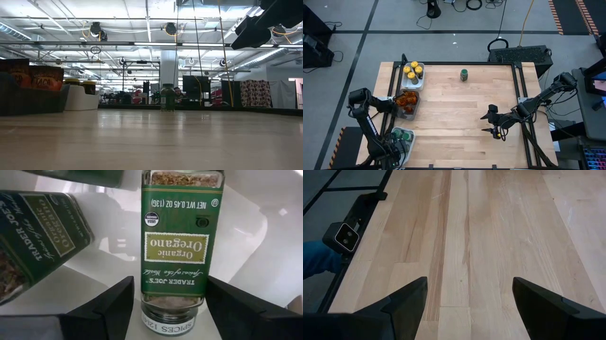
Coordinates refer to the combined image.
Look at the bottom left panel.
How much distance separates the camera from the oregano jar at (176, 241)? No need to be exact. 3 inches.
